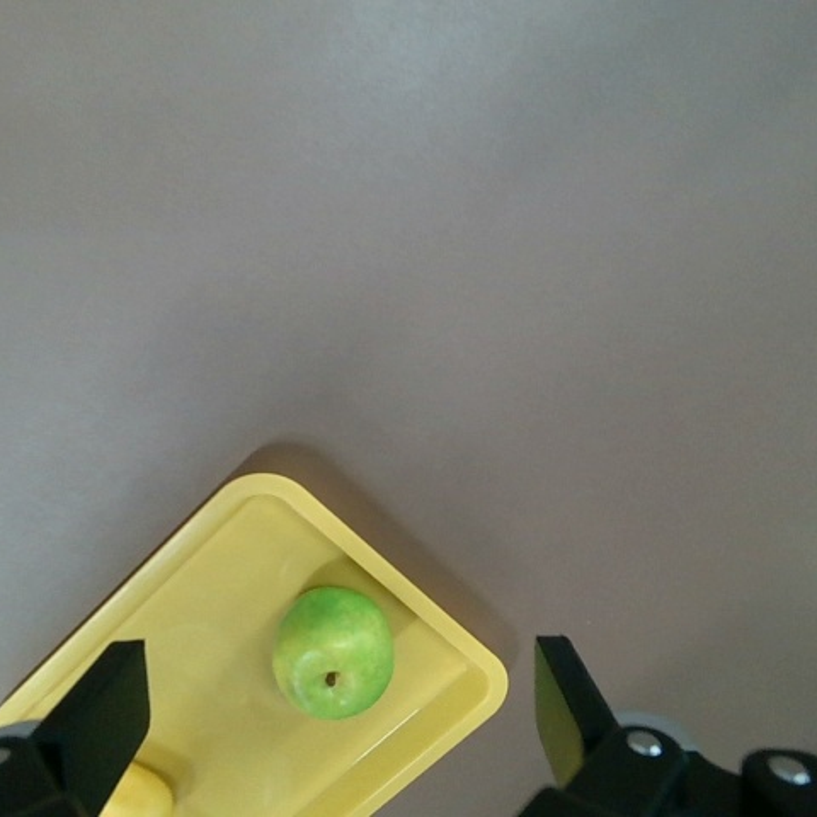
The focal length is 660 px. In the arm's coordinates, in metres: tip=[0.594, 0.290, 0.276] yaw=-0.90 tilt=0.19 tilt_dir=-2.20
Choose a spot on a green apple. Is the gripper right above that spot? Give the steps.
Green apple: at (334, 642)
Where the gripper would land: (341, 375)
Gap right in the picture ~ -0.009 m
Gap up in the picture ~ -0.153 m
Picture right, in the arm's axes = (cos(yaw), sin(yaw)) = (cos(-0.90), sin(-0.90)) = (0.622, -0.783)
Picture up, in the arm's axes = (-sin(yaw), cos(yaw)) = (0.783, 0.622)
Move = gap right * picture right + gap up * picture up = -0.009 * (0.622, -0.783) + (-0.153) * (0.783, 0.622) = (-0.125, -0.088) m
New position = tip + move = (0.594, 0.290) + (-0.125, -0.088) = (0.469, 0.202) m
Distance to move = sqrt((-0.125)**2 + (-0.088)**2) = 0.153 m
Lined up (within 0.02 m)? 0.153 >= 0.02, so no
